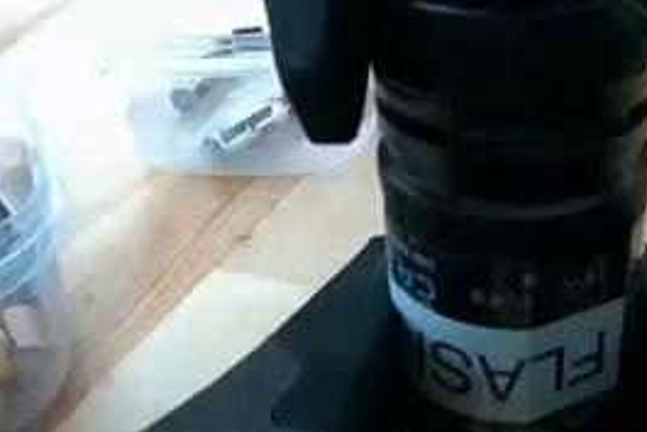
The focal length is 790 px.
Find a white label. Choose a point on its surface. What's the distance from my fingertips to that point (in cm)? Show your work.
Where the fingertips would meet: pixel (508, 273), depth ≈ 11.0 cm
White label: pixel (506, 374), depth ≈ 7.7 cm
Forward = object depth - fingertip depth = 7.7 - 11.0 = -3.3 cm
Right of the fingertips ≈ -0.3 cm
Down from the fingertips ≈ 0.4 cm
Straight-line distance = √(forward² + right² + down²) = √((-3.3)² + (-0.3)² + 0.4²) = 3.3 cm
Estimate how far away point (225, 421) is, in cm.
6.0
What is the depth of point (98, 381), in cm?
16.8
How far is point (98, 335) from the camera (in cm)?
18.2
